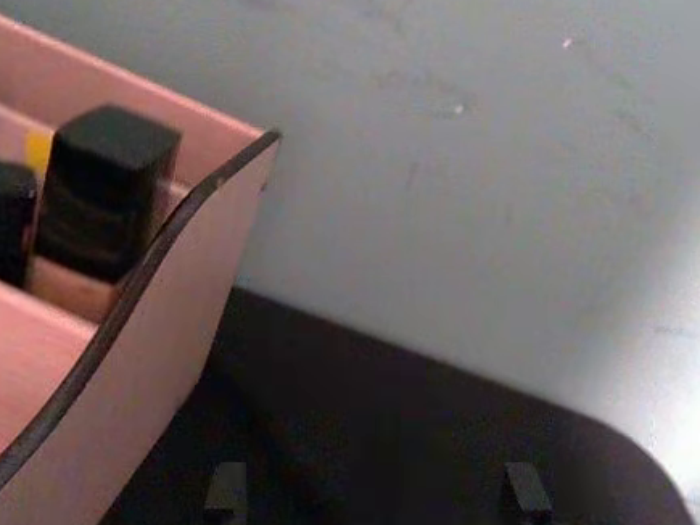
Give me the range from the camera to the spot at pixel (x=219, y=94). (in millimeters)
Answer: approx. 356 mm
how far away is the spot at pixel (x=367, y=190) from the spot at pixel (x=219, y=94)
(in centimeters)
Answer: approx. 10.0 cm
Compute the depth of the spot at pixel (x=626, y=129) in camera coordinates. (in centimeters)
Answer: approx. 34.5 cm
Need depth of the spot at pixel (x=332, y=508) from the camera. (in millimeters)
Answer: approx. 284 mm
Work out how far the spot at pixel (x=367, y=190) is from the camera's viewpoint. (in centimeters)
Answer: approx. 37.5 cm
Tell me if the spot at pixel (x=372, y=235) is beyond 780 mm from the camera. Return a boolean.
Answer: false
